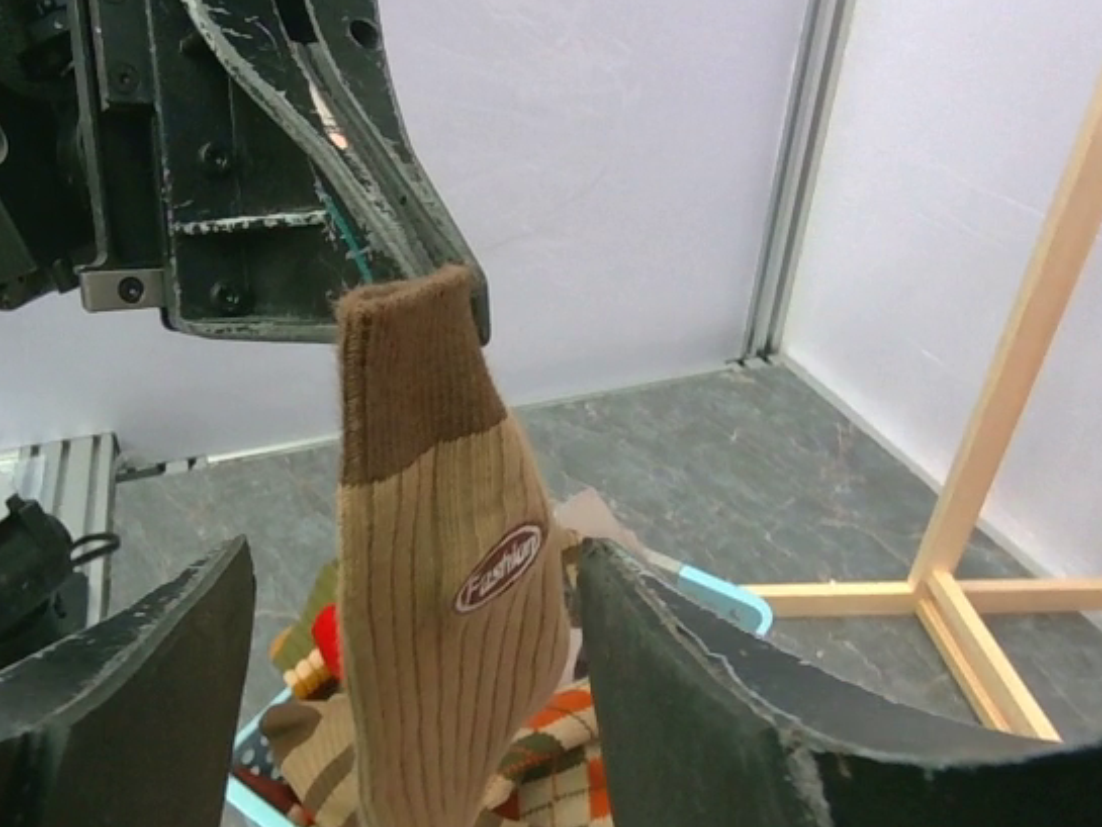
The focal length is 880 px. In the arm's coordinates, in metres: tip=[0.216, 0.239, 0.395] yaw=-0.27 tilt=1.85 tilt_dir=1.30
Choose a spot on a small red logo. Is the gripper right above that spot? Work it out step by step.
Small red logo: at (502, 565)
Going straight down, the gripper lands at: (415, 554)
Gap right in the picture ≈ 0.014 m
Gap up in the picture ≈ -0.002 m
Picture right, in the arm's axes = (cos(yaw), sin(yaw)) = (cos(-0.27), sin(-0.27)) = (0.964, -0.267)
Picture up, in the arm's axes = (-sin(yaw), cos(yaw)) = (0.267, 0.964)
Move = gap right × picture right + gap up × picture up = 0.014 × (0.964, -0.267) + (-0.002) × (0.267, 0.964) = (0.013, -0.006) m
Target = tip + move = (0.216, 0.239) + (0.013, -0.006) = (0.229, 0.233) m
Distance to move = √(0.013² + (-0.006)²) = 0.014 m
Lined up (within 0.02 m)? 0.014 < 0.02, so yes
